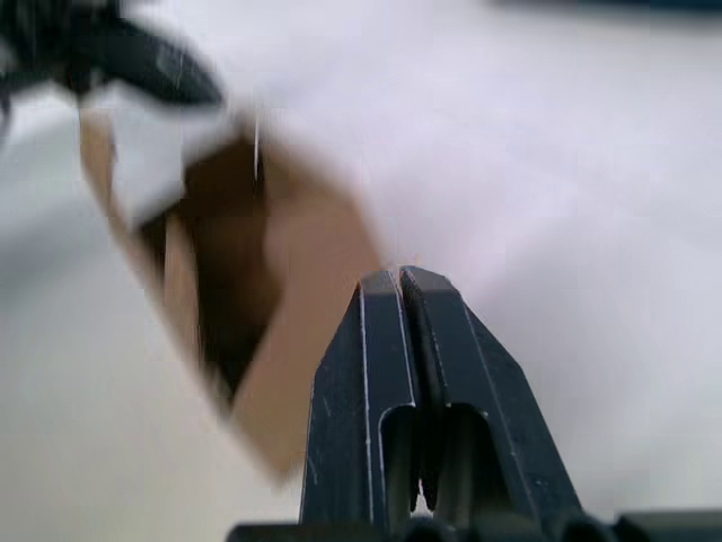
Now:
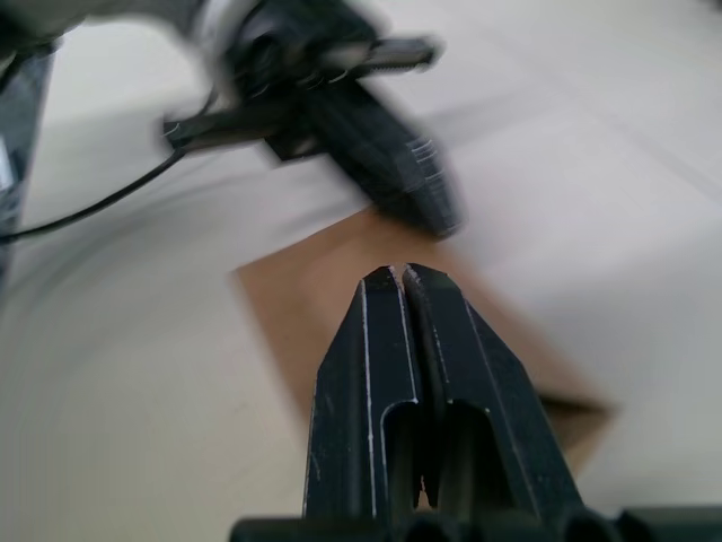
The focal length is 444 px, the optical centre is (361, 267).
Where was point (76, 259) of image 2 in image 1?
out of view
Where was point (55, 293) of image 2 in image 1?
out of view
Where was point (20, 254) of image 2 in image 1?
out of view
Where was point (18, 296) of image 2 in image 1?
out of view
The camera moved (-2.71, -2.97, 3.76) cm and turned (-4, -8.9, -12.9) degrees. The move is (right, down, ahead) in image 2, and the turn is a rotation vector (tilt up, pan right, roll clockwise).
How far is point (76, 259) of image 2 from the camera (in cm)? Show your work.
Same point in image 1: out of view, so can't triangulate
Estimated depth ≈ 24.2 cm
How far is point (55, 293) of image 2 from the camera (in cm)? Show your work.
Same point in image 1: out of view, so can't triangulate
Estimated depth ≈ 23.1 cm
